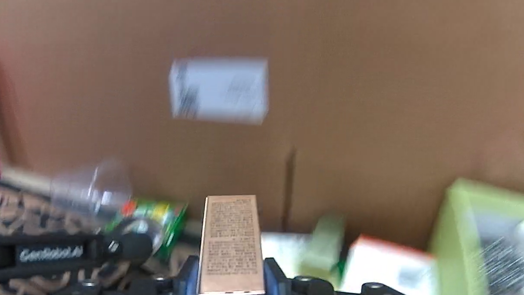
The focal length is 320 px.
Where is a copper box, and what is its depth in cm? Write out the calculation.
Pixel: (232, 252)
Edges: (199, 260), (263, 259)
Size in pixels = √((263 − 199)² + (260 − 259)²) = 64 px
Actual size ≈ 2.5 cm
Distance = focal length × actual size / size in pixels = 320 × 2.5 / 64 = 12.5 cm
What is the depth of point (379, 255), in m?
0.20
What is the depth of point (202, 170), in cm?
27.7
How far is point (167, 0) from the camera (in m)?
0.21
